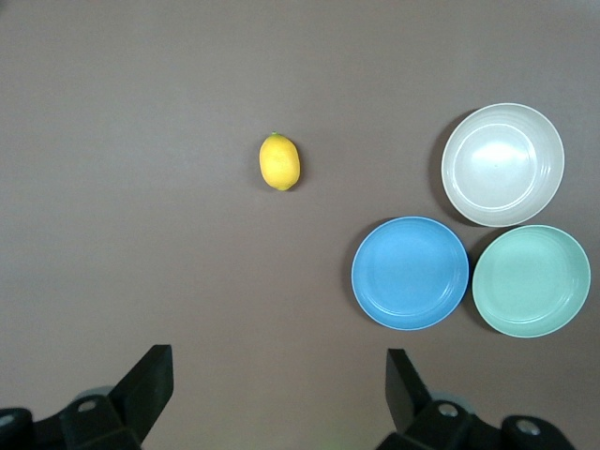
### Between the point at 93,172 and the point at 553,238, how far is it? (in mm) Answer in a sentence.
The estimated distance from the point at 93,172 to the point at 553,238 is 786 millimetres.

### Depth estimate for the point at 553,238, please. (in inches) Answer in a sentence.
The point at 553,238 has a depth from the camera of 23.6 inches.

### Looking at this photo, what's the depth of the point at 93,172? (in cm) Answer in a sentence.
In this image, the depth of the point at 93,172 is roughly 61.9 centimetres.

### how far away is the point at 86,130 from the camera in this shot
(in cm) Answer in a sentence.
From the lens, the point at 86,130 is about 60.9 centimetres away.

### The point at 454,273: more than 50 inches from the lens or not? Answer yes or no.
No.

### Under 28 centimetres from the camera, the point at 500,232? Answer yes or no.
No.

